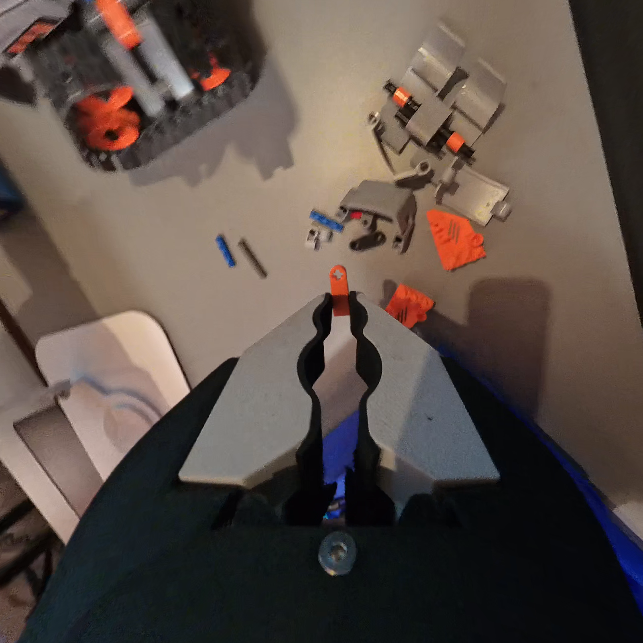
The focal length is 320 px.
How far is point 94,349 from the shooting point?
321mm

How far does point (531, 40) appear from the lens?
0.546 ft

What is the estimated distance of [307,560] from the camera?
4.8cm

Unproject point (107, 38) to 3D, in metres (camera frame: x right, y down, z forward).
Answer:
(-0.085, -0.112, 0.137)

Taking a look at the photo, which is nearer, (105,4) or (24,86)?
(105,4)

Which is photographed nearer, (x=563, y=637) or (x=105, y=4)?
(x=563, y=637)

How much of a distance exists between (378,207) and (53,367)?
0.361 m

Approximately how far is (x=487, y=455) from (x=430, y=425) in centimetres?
1.3

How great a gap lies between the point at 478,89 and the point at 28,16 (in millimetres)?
201

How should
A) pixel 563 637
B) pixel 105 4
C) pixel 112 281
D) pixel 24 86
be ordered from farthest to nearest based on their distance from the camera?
pixel 112 281, pixel 24 86, pixel 105 4, pixel 563 637

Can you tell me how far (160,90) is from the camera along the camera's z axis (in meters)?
0.147

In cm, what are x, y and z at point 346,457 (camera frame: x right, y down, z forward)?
(1.7, 8.8, 20.6)

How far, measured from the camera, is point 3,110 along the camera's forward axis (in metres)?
0.275

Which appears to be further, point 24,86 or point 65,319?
point 65,319

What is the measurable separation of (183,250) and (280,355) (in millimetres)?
205

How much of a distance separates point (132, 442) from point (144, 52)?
325mm

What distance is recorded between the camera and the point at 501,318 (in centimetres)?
20.9

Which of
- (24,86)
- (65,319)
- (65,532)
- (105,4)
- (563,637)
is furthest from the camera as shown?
(65,532)

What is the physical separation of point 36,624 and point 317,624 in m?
0.040

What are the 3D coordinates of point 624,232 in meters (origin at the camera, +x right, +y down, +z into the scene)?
(0.174, -0.051, 0.174)

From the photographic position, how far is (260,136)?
0.223 meters

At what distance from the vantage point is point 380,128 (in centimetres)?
19.6

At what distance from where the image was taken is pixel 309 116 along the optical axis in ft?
0.688
